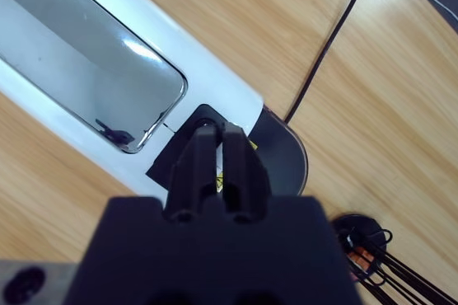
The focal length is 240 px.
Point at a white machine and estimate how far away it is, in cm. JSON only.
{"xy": [49, 24], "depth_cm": 11.5}
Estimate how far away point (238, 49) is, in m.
0.34
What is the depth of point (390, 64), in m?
0.35
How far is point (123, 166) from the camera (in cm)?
12.9
